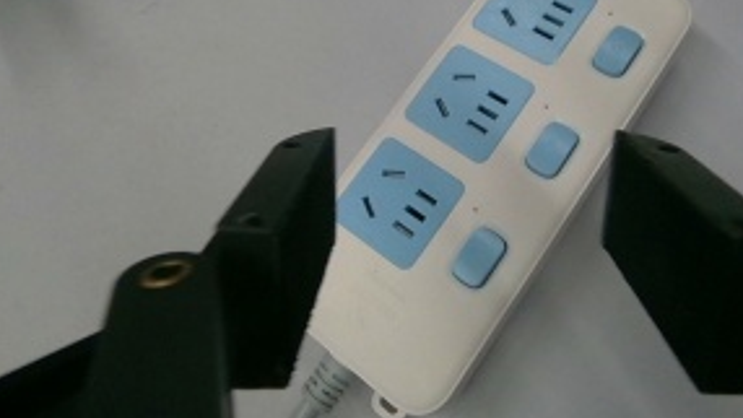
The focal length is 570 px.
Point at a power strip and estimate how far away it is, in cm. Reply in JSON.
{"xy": [466, 180], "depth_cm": 18.3}
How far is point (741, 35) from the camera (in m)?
0.213
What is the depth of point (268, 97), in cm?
24.6
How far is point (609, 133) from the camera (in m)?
0.181
